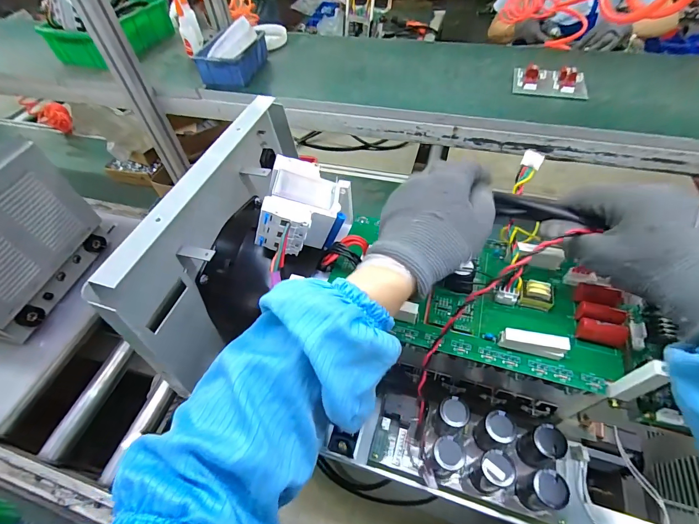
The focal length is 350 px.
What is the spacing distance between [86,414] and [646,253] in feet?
3.138

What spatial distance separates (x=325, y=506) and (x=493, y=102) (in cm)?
73.6

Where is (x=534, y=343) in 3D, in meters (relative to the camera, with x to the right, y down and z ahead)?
(0.151, 0.067, 0.284)

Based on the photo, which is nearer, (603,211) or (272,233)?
(603,211)

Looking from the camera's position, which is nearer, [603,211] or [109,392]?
[603,211]

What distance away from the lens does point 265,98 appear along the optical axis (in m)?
0.385

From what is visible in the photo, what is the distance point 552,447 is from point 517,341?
11.9 cm

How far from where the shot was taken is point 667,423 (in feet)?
0.853

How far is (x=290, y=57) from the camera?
2.459ft

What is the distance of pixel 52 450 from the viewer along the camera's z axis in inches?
26.58

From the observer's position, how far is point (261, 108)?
0.375 meters

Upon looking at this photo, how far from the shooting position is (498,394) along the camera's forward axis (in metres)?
0.360

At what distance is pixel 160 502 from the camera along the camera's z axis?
18.9cm

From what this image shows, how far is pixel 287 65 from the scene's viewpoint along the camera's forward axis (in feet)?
2.417

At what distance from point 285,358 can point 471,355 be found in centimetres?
16.5

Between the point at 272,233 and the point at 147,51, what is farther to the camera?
the point at 147,51

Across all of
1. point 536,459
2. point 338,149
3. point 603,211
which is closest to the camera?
point 603,211

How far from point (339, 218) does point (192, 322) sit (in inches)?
7.57

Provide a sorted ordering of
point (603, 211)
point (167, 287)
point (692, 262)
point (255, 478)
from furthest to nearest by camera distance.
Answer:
point (167, 287)
point (603, 211)
point (692, 262)
point (255, 478)

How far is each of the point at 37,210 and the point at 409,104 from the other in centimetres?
77.6

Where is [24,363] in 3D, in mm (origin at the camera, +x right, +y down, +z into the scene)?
(-710, 221, 756)

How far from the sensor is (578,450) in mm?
371

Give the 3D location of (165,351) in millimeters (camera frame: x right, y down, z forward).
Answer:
(-178, 86, 335)
